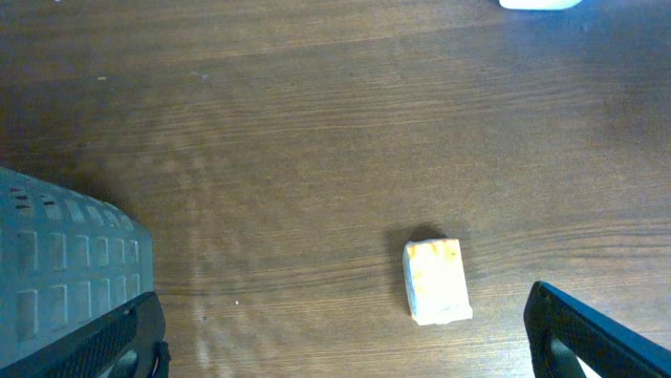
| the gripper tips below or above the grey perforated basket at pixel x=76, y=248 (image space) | below |
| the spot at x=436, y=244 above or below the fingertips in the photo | above |
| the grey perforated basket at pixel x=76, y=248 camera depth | 9.5 in |
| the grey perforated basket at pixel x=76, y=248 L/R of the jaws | left |
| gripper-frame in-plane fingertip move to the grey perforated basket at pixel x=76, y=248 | left 7.3 in, down 2.8 in |
